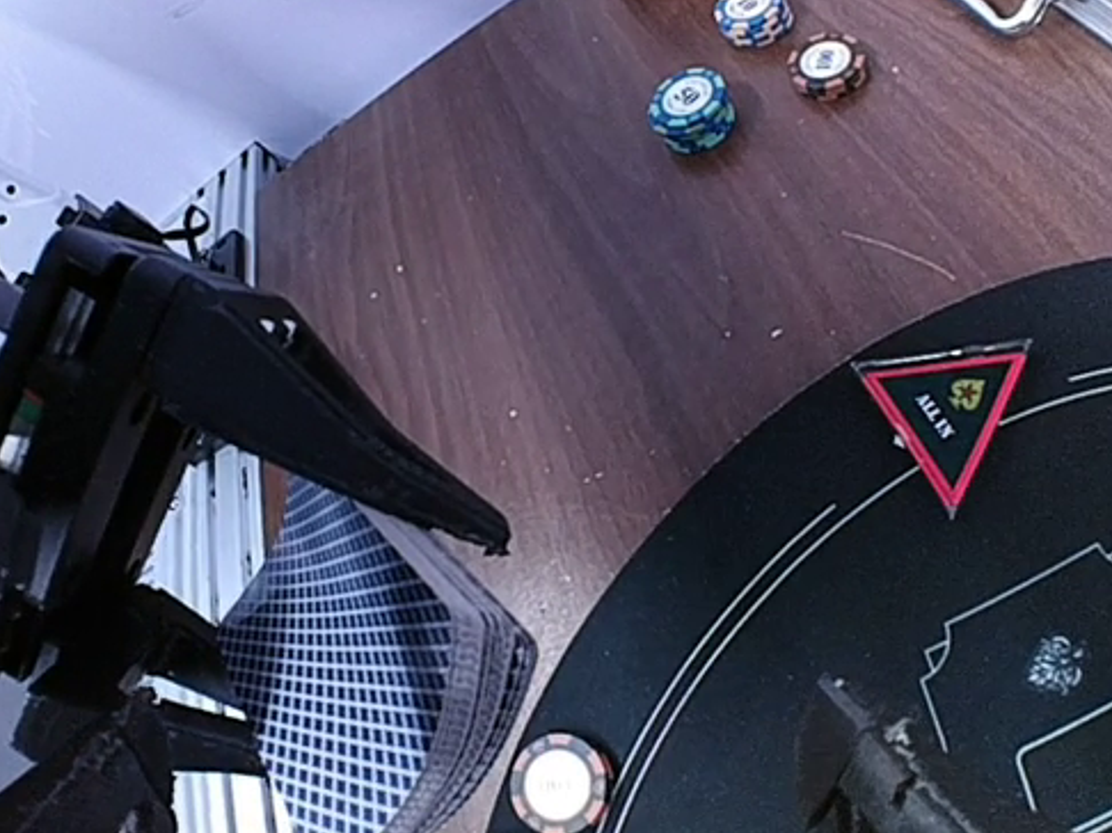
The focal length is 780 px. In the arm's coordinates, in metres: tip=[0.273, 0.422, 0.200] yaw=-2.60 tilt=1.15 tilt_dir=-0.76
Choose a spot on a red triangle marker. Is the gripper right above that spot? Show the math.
Red triangle marker: pixel (948, 399)
Where the gripper would land: (783, 780)
Error right in the picture ≈ 0.086 m
Error up in the picture ≈ 0.114 m
Picture right, in the arm's axes = (cos(yaw), sin(yaw)) = (cos(-2.60), sin(-2.60)) = (-0.857, -0.516)
Picture up, in the arm's axes = (-sin(yaw), cos(yaw)) = (0.516, -0.857)
Move = error right × picture right + error up × picture up = 0.086 × (-0.857, -0.516) + 0.114 × (0.516, -0.857) = (-0.015, -0.142) m
Goal = tip + move = (0.273, 0.422) + (-0.015, -0.142) = (0.258, 0.280) m
Distance to move = √((-0.015)² + (-0.142)²) = 0.143 m
Lined up (within 0.02 m)? 0.143 ≥ 0.02, so no
